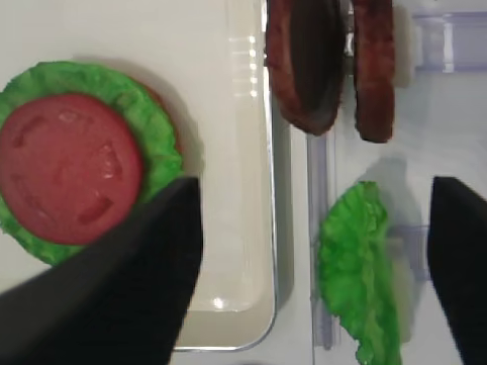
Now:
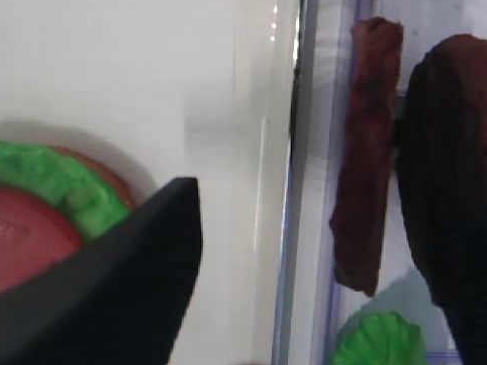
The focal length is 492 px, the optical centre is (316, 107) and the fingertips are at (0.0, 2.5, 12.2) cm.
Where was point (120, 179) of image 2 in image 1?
[155, 94]
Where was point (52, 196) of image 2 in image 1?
[106, 98]
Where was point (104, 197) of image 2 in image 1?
[141, 96]
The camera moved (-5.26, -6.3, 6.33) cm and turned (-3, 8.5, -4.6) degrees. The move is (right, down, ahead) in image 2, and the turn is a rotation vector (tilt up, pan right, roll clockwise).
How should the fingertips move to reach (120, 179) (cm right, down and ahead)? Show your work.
Match in image 1: (155, 94)
Lens distortion: small
Without the rotation = (155, 94) rotated by (3, -8.5, 4.6) degrees = (72, 50)
Shift in y = 50 - 179 = -129 px
Pixels from centre = 50 - 107 = -57 px
Depth = (focal length * move down - pixels from centre * move ahead) / shift = (492 * (-6.3) - (-57) * 6.33) / (-129) = (-3099.6 - (-360.81)) / (-129) = -2738.79 / (-129) = 21.2 cm
Right of the camera = (x - centre x) * depth / focal length = (120 - 316) * 21.2 / 492 = -8.4 cm
Down from the camera = (y - centre y) * depth / focal length = (179 - 107) * 21.2 / 492 = 3.1 cm
Offset = (right, down, depth) - fingertips = (-8.4, 3.1, 21.2) - (0.0, 2.5, 12.2) = (-8.4, 0.6, 9.0) cm
Between the fingers? no
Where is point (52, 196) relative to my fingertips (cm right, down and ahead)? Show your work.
Match in image 1: (106, 98)
Lens distortion: small
Without the rotation = (106, 98) rotated by (3, -8.5, 4.6) degrees = (15, 49)
Shift in y = 49 - 196 = -147 px
Pixels from centre = 49 - 107 = -58 px
Depth = (focal length * move down - pixels from centre * move ahead) / shift = (492 * (-6.3) - (-58) * 6.33) / (-147) = (-3099.6 - (-367.14)) / (-147) = -2732.46 / (-147) = 18.6 cm
Right of the camera = (x - centre x) * depth / focal length = (52 - 316) * 18.6 / 492 = -10.0 cm
Down from the camera = (y - centre y) * depth / focal length = (196 - 107) * 18.6 / 492 = 3.4 cm
Offset = (right, down, depth) - fingertips = (-10.0, 3.4, 18.6) - (0.0, 2.5, 12.2) = (-10.0, 0.9, 6.4) cm
Between the fingers? no
